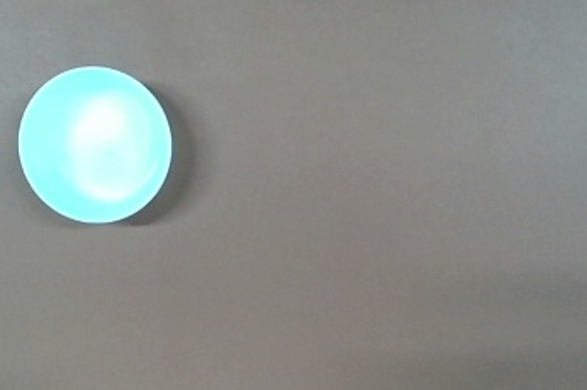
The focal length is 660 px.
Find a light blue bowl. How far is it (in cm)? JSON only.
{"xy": [95, 139], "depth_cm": 53.8}
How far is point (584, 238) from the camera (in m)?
0.542
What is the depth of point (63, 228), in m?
0.560
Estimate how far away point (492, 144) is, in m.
0.534
